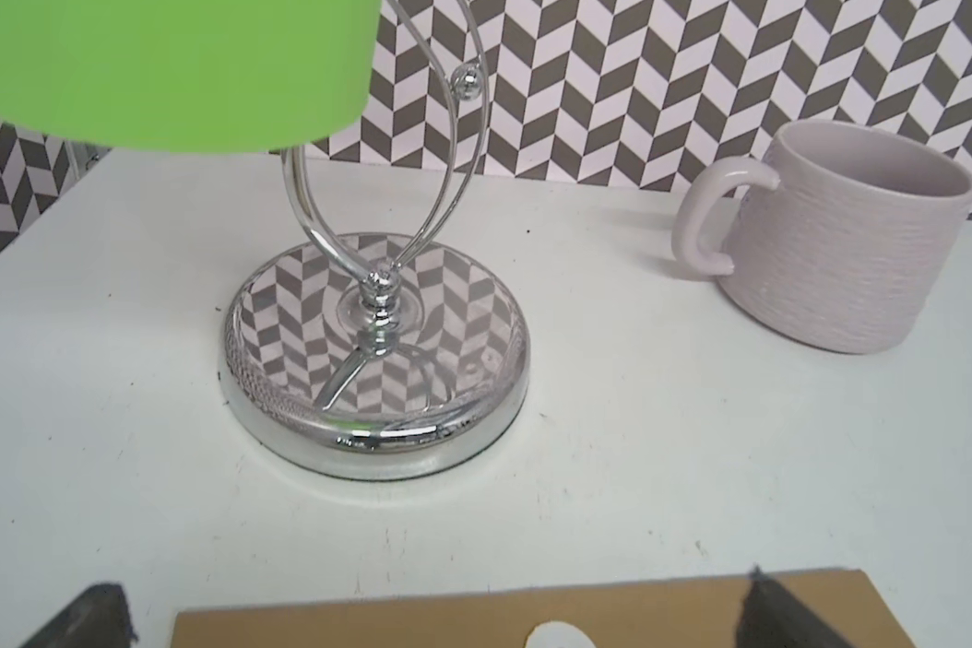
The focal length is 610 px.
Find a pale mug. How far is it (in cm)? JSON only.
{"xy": [854, 206], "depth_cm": 30.0}
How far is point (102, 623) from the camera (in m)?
0.08
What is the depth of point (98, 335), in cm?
31.6
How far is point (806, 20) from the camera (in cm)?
42.7
